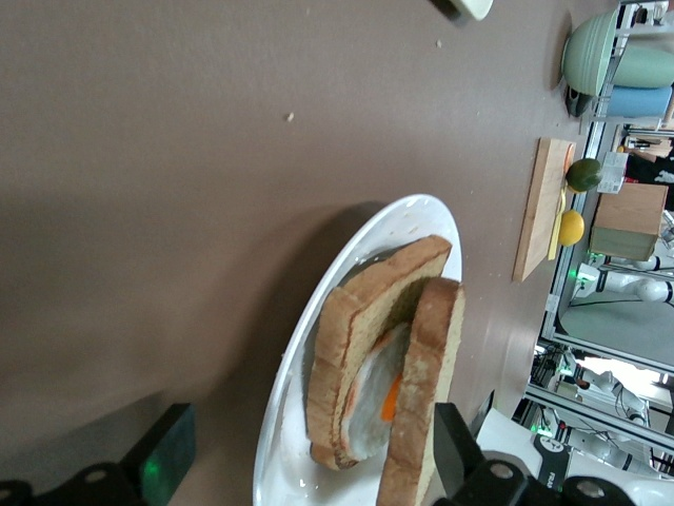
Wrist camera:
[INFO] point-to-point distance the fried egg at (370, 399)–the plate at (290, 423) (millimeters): 47
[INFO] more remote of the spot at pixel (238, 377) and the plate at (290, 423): plate at (290, 423)
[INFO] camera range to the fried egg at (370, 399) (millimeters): 232
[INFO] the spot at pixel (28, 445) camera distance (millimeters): 118
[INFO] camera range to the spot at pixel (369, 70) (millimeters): 216
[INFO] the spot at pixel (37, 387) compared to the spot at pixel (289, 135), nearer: spot at pixel (37, 387)
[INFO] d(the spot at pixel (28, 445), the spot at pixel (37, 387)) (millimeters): 18
